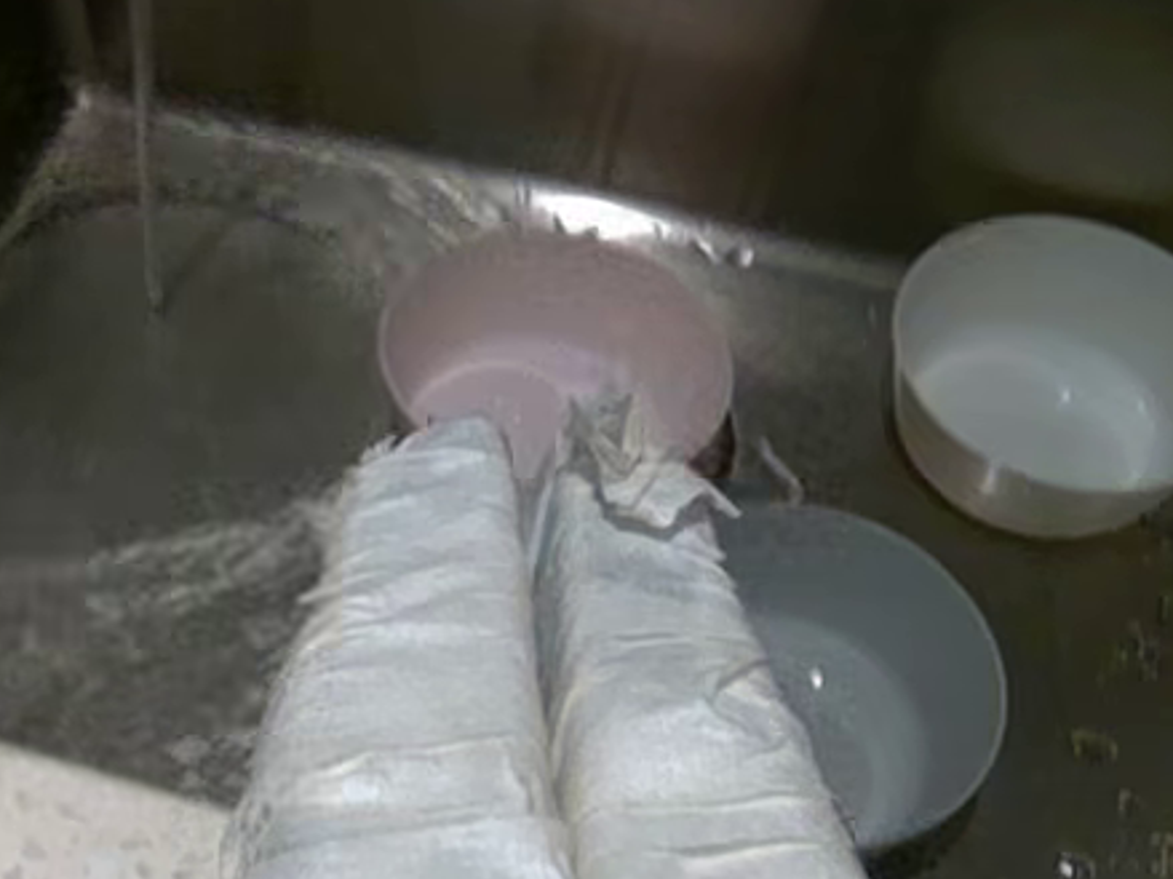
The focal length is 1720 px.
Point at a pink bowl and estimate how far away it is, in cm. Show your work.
Location: (538, 321)
Edges: (384, 373), (720, 328)
Span in pixels = √((720 - 384)² + (373 - 328)²) = 339 px
Real span ≈ 11.8 cm
Distance from the camera = focal length · real span / span in pixels = 1720 · 11.8 / 339 = 59.9 cm
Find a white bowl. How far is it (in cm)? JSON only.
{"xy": [1072, 362], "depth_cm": 60.1}
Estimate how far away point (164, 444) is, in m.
0.61
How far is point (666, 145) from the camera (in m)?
0.64
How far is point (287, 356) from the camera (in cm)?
63.2
